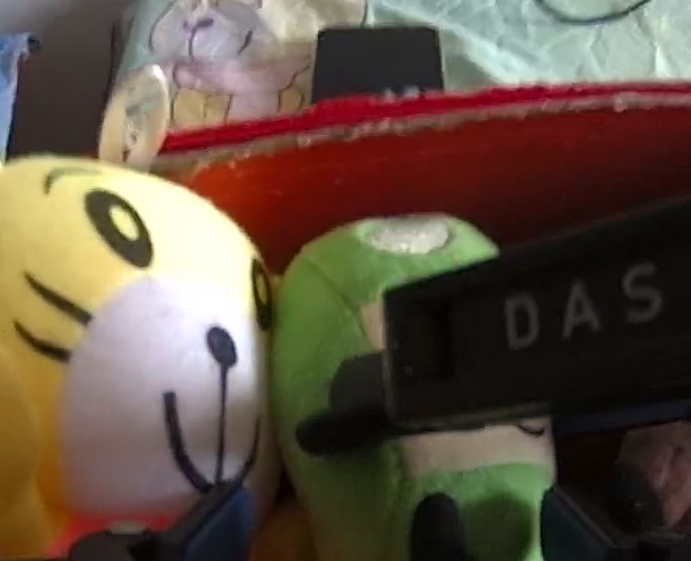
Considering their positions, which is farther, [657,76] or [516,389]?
[657,76]

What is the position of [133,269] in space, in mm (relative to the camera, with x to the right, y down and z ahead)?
(-43, -3, 145)

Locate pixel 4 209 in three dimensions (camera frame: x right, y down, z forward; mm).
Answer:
(-69, -15, 137)

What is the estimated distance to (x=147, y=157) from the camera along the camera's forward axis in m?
0.192

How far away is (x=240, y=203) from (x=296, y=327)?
0.049 meters

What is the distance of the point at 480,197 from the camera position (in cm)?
22.1

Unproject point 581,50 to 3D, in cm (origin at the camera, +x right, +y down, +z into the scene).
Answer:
(14.2, -14.3, 42.2)

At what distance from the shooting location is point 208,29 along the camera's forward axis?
458mm

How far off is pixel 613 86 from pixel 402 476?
12.9 centimetres

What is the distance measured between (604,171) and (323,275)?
0.096 meters

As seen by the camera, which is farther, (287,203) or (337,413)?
(287,203)

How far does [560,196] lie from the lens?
0.223 m

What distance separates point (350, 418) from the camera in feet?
0.486

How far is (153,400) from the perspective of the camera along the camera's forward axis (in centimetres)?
13.9

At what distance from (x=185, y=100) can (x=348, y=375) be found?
0.981ft

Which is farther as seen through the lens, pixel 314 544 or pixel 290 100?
pixel 290 100

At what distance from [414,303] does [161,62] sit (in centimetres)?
39.3

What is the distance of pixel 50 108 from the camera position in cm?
65.8

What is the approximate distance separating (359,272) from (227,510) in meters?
0.072

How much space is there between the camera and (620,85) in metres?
0.202

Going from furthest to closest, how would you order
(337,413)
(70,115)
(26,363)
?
(70,115) → (337,413) → (26,363)

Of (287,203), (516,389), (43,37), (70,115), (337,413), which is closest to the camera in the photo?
(516,389)

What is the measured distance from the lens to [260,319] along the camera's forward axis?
0.182 meters
